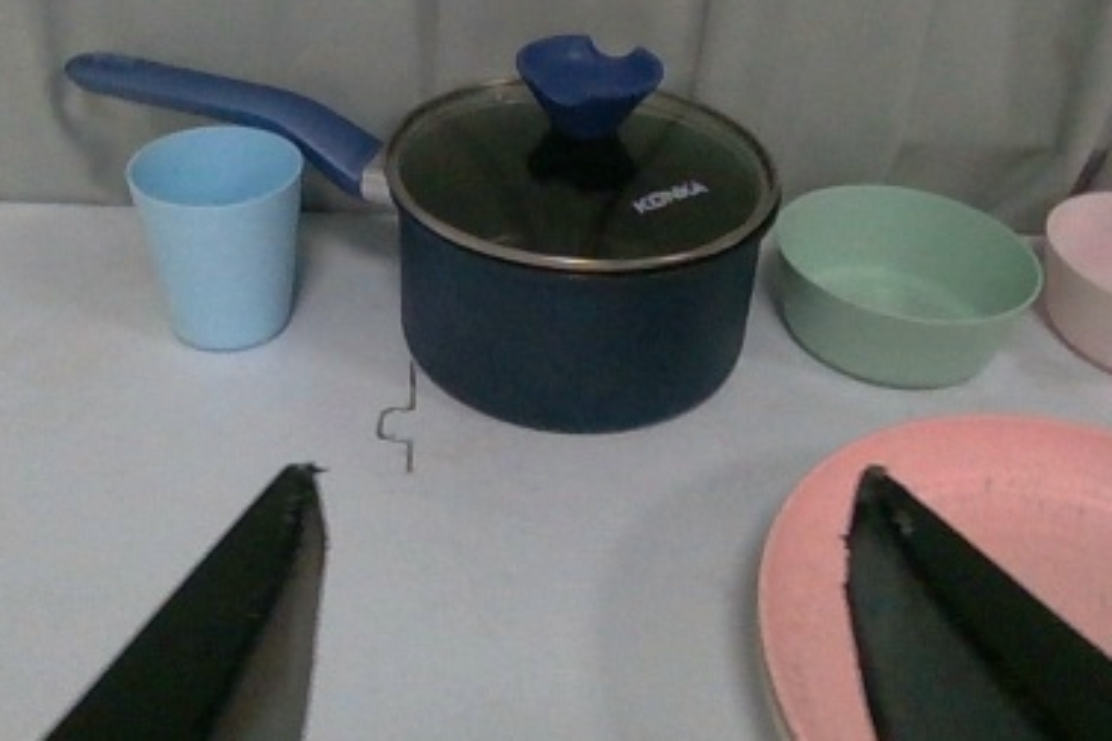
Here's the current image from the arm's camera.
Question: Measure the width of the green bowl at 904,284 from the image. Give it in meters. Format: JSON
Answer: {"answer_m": 0.120}

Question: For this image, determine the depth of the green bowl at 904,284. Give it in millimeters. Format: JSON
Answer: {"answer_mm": 604}

